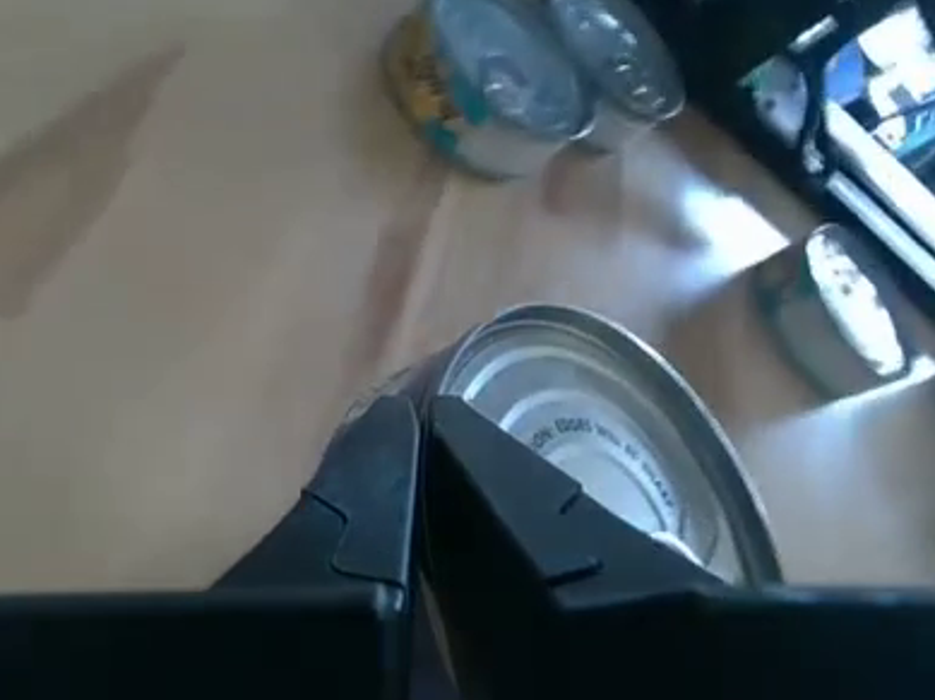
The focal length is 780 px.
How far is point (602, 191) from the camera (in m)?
0.361
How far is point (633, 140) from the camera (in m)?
0.401
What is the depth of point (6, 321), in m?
0.180
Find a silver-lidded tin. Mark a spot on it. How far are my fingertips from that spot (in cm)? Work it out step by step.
Where the fingertips would meet: at (430, 429), depth ≈ 10.9 cm
Silver-lidded tin: at (823, 292), depth ≈ 37.4 cm
Ahead = object depth - fingertip depth = 37.4 - 10.9 = 26.5 cm
Right of the fingertips ≈ 21.5 cm
Down from the fingertips ≈ -2.0 cm
Total distance = √(ahead² + right² + down²) = √(26.5² + 21.5² + (-2.0)²) = 34.2 cm
